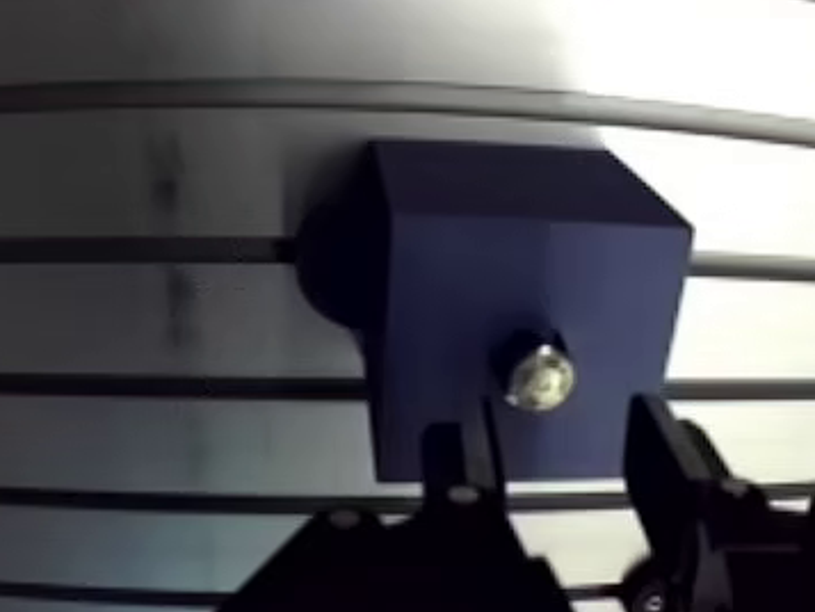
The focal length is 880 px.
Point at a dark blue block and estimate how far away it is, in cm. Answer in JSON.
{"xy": [533, 240], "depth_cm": 20.3}
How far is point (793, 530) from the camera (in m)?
0.121
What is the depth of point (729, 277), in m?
0.292
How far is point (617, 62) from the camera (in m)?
0.252
